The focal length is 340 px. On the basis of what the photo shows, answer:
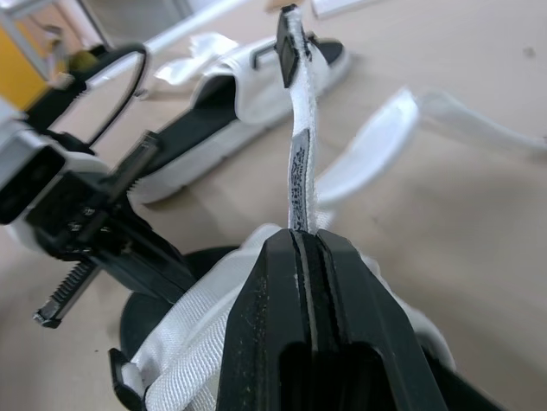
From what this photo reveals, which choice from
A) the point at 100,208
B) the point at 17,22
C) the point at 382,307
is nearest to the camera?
the point at 382,307

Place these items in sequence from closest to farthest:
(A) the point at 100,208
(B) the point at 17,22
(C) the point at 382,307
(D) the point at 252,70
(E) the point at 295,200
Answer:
(C) the point at 382,307
(E) the point at 295,200
(A) the point at 100,208
(D) the point at 252,70
(B) the point at 17,22

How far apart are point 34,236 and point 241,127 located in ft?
0.584

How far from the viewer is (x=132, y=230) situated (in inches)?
7.10

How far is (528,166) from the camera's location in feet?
0.600

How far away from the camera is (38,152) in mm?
148

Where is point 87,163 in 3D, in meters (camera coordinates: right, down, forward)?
(-0.104, -0.024, 0.189)

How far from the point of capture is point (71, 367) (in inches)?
8.01

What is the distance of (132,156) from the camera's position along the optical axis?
180 millimetres

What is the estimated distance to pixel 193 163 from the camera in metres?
0.282

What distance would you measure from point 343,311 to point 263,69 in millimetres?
254

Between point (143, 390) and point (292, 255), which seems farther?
point (143, 390)

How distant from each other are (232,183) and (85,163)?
114 millimetres

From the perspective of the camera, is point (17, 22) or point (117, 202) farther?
point (17, 22)

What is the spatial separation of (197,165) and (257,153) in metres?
0.052

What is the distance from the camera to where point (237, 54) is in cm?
27.4

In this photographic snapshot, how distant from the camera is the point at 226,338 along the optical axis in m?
0.060

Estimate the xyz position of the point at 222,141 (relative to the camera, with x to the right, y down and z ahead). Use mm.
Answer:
(-44, -55, 292)

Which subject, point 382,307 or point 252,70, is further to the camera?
point 252,70

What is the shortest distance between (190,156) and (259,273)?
22.5cm

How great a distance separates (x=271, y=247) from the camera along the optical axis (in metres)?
0.077

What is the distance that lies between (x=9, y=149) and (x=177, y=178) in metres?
0.137

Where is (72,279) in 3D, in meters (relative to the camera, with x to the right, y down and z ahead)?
(-0.113, 0.042, 0.188)
